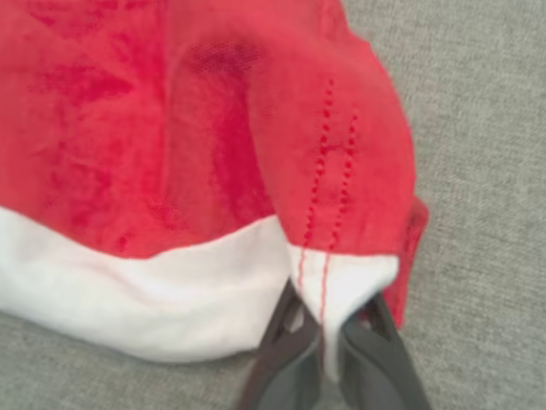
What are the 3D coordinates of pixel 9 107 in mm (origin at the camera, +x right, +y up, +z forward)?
(-71, 26, 133)

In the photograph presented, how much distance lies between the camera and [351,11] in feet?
0.510

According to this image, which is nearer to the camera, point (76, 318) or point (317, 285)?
point (317, 285)

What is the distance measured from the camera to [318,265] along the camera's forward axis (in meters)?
0.092

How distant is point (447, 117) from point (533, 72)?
0.031m

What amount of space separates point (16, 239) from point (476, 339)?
114 mm

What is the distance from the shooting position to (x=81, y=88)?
5.47 inches

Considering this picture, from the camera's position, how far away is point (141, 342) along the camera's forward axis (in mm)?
110

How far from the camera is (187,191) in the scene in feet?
0.389

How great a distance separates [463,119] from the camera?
130 millimetres

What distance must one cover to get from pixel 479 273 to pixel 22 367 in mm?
115

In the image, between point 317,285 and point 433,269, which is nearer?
point 317,285

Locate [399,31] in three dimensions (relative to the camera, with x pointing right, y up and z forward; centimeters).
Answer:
(4.0, 5.5, 14.9)

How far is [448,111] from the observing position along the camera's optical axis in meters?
0.132

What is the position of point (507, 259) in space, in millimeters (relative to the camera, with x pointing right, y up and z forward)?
(57, -13, 110)

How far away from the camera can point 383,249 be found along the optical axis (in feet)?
0.300

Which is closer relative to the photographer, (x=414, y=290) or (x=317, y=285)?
(x=317, y=285)

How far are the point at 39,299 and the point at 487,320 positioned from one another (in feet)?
0.349

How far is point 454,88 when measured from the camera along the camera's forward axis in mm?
135

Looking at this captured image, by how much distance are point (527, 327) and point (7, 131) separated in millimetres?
141

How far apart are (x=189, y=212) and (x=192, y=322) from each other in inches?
1.08
